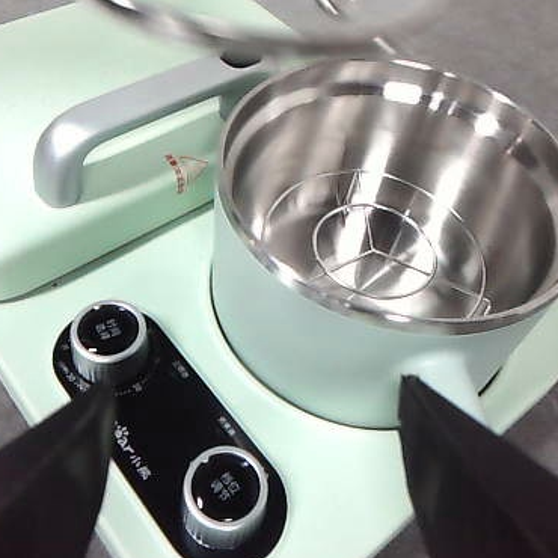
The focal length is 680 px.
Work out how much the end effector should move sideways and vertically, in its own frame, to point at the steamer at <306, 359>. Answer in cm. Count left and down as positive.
[-2.0, 7.3]
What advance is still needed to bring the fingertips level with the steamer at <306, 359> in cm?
13.3
